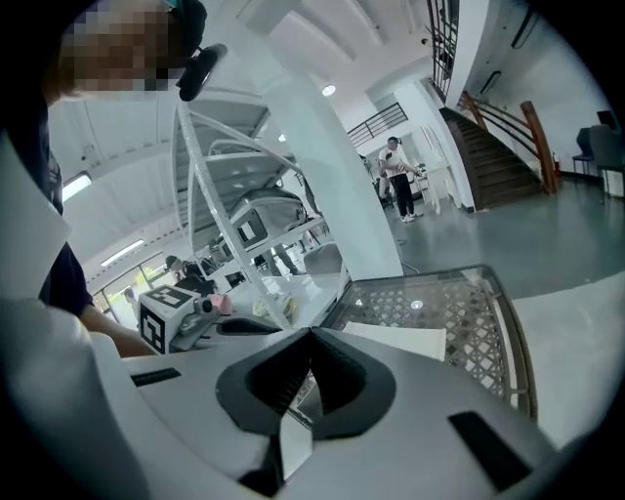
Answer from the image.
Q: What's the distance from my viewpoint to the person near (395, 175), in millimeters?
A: Roughly 2118 millimeters.
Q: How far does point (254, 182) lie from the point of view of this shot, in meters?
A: Roughly 0.863 meters.
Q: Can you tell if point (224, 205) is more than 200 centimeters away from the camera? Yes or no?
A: No.
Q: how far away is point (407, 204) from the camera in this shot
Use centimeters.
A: Roughly 234.6 centimeters.
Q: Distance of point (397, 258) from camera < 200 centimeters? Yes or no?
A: Yes.
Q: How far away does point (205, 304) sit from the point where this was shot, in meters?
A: Roughly 0.178 meters.
